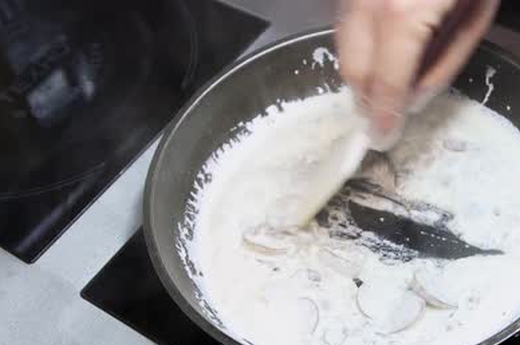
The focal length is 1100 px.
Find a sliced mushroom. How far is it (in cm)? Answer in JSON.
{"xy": [389, 306], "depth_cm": 69.5}
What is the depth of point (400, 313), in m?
0.690
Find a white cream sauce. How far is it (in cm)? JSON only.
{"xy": [331, 268], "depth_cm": 72.0}
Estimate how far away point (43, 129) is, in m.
0.793
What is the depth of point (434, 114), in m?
0.790
